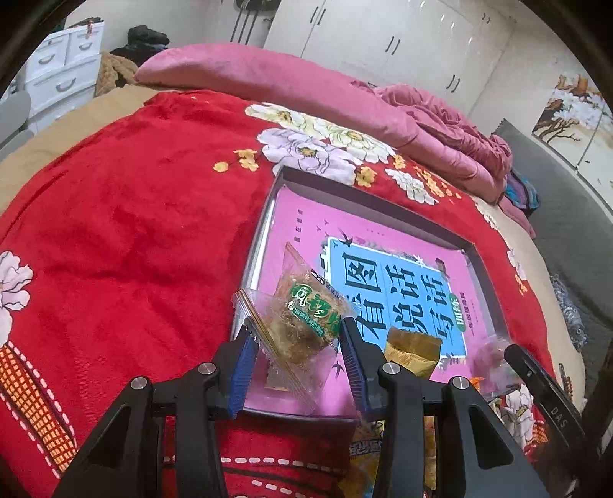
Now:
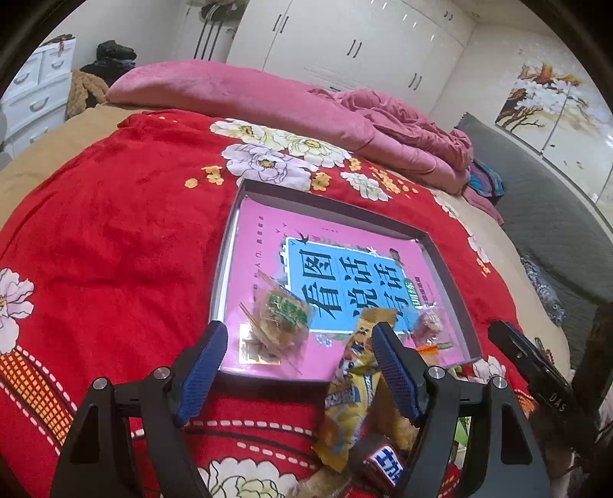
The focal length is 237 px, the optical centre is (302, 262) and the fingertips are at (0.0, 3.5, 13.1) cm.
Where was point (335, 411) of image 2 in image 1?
[362, 460]
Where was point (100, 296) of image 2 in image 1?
[105, 291]
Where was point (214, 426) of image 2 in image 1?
[228, 463]
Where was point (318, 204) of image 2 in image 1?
[364, 202]
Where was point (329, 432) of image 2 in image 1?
[357, 482]
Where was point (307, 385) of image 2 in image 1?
[330, 428]
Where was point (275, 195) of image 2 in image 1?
[317, 188]
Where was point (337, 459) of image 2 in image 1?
out of view
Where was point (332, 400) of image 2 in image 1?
[358, 449]
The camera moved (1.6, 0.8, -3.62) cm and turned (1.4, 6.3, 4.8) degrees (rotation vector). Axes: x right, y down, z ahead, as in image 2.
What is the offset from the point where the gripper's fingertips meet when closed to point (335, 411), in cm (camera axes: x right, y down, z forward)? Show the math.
Same point in image 1: (362, 460)
Lens distortion: too large to triangulate
Depth: about 12.9 cm
Right of the camera: about 2.1 cm
Down from the camera: about 9.5 cm
From the fingertips = (right, down, depth) - fingertips = (2.1, 9.5, 12.9) - (0.0, 3.5, 13.1) = (2.1, 6.0, -0.2) cm
Between the fingers? no
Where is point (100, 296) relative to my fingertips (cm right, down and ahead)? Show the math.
Same point in image 1: (105, 291)
Lens distortion: too large to triangulate
Depth: about 14.5 cm
Right of the camera: about -17.1 cm
Down from the camera: about 2.9 cm
From the fingertips = (right, down, depth) - fingertips = (-17.1, 2.9, 14.5) - (0.0, 3.5, 13.1) = (-17.1, -0.6, 1.4) cm
Between the fingers? no
